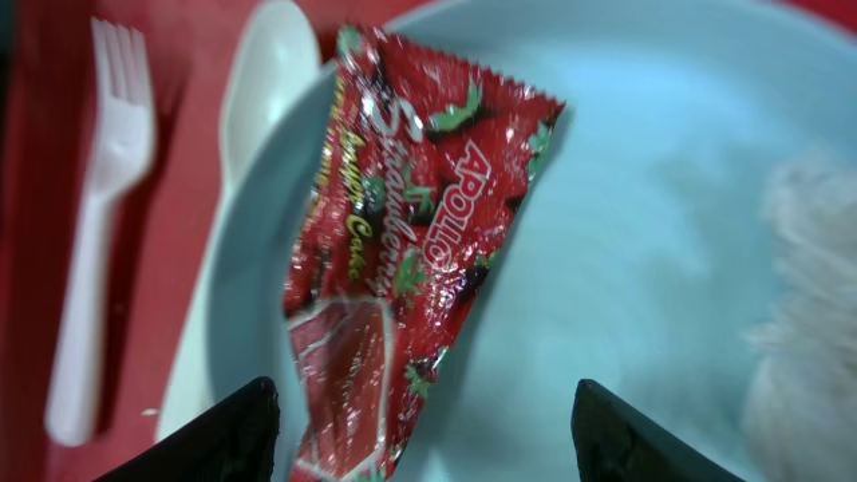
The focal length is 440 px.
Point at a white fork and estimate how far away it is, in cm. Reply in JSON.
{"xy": [123, 142], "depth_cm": 15.0}
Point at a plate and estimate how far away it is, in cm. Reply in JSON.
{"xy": [706, 85], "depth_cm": 9.7}
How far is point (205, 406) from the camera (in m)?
0.15
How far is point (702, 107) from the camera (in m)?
0.10
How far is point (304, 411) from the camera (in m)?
0.14
